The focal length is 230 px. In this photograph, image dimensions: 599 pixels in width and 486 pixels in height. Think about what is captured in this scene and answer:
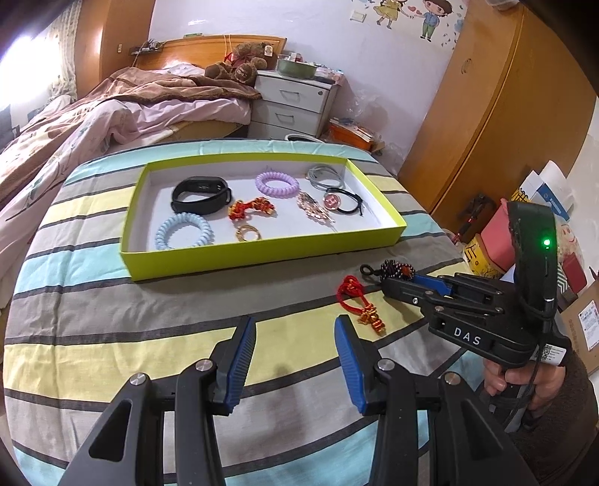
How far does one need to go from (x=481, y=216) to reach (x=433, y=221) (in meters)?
0.72

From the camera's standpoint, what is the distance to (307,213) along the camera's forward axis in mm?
252

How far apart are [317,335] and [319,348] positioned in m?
0.01

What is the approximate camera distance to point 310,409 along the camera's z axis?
0.13m

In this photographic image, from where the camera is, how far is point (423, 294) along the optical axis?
0.16m

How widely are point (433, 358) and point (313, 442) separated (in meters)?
0.13

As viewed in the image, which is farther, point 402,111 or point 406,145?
point 406,145

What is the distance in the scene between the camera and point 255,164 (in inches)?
10.92

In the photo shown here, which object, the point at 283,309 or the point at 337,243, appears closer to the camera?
the point at 283,309

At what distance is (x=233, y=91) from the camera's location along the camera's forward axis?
0.87 meters

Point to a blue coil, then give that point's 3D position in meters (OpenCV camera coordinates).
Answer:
[184,232], at (-0.108, -0.028, 0.199)

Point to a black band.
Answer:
(200,194)

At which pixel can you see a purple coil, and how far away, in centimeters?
(277, 183), 28.3 centimeters

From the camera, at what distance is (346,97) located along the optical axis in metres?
1.20

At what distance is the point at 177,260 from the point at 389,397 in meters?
0.16

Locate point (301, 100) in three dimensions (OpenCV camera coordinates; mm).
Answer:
(20, -819, 961)

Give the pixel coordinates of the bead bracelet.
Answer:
(395,269)

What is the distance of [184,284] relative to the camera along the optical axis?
6.62 inches

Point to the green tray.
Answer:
(262, 258)

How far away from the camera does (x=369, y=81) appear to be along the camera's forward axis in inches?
43.73

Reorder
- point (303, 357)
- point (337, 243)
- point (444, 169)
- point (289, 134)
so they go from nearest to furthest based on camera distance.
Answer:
point (303, 357), point (337, 243), point (444, 169), point (289, 134)

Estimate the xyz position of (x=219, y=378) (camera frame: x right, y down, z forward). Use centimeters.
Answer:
(-2.8, 4.2, 7.3)
